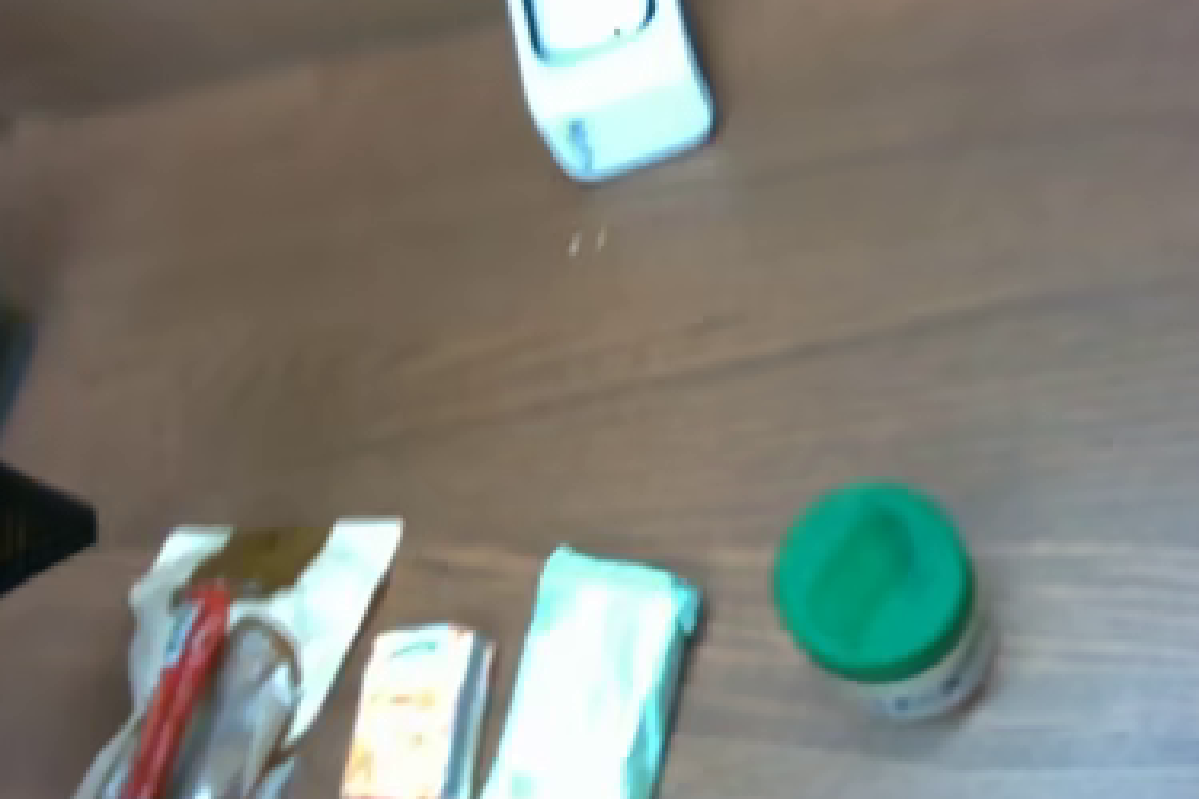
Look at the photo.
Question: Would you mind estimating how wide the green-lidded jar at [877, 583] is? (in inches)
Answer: 2.4 in

